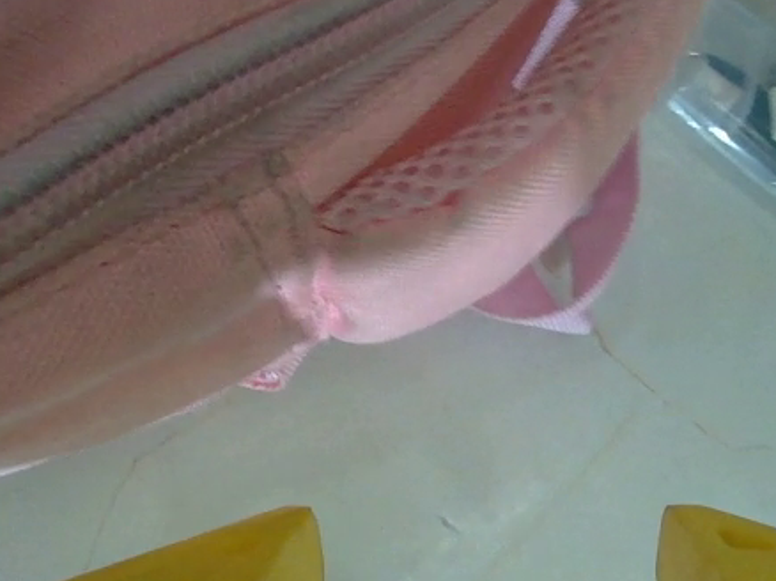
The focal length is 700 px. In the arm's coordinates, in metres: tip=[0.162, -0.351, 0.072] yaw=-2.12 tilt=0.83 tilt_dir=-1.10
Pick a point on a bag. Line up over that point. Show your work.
Bag: pixel (222, 126)
Going straight down, the gripper lands at: (352, 512)
Error right in the image ≈ -0.040 m
Error up in the image ≈ 0.046 m
Image right, in the arm's axes = (cos(yaw), sin(yaw)) = (cos(-2.12), sin(-2.12)) = (-0.522, -0.853)
Image up, in the arm's axes = (-sin(yaw), cos(yaw)) = (0.853, -0.522)
Move = error right · image right + error up · image up = -0.040 · (-0.522, -0.853) + 0.046 · (0.853, -0.522) = (0.060, 0.010) m
Goal = tip + move = (0.162, -0.351) + (0.060, 0.010) = (0.222, -0.341) m
Length of the move = √(0.060² + 0.010²) = 0.061 m
Lined up to begin with (within 0.02 m)? 0.061 ≥ 0.02, so no
